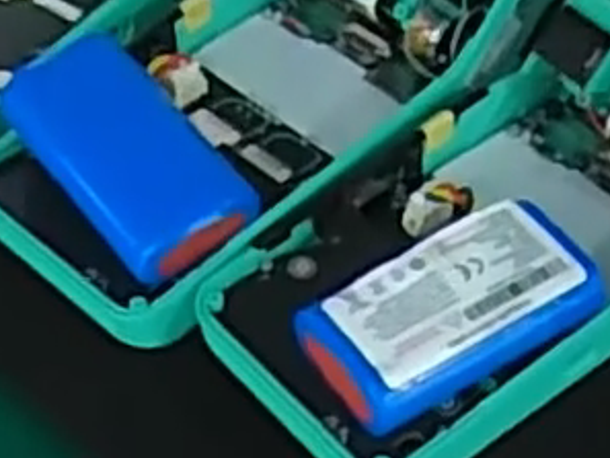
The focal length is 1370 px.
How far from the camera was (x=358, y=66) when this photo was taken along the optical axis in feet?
1.308

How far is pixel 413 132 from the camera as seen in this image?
0.361 m

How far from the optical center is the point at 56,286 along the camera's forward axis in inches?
13.65

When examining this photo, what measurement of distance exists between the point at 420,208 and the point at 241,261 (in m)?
0.049

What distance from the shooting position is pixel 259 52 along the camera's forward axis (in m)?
0.401

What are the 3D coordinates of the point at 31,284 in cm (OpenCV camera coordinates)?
(-6.9, 1.4, 35.0)

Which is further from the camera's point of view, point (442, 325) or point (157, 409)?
point (157, 409)

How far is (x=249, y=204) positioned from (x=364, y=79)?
72mm

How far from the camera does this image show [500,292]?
1.026 ft

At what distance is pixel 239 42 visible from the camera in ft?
1.322

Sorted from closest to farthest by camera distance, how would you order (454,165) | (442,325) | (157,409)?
(442,325) < (157,409) < (454,165)

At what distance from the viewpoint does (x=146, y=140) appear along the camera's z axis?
0.346 m

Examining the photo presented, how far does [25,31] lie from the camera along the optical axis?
40.4 centimetres

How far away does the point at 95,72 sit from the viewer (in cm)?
35.4

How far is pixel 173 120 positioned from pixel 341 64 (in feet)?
0.221

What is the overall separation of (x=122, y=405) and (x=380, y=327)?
0.072 m

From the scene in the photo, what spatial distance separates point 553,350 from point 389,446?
0.151ft

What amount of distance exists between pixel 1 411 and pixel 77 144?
6.9 cm

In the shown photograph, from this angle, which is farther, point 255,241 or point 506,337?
point 255,241

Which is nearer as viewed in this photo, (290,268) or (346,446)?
(346,446)

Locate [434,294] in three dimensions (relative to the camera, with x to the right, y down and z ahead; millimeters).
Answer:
(30, 15, 312)

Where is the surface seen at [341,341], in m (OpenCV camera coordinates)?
(0.008, 0.025, 0.305)

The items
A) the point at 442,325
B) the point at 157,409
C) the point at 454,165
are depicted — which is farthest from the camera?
the point at 454,165
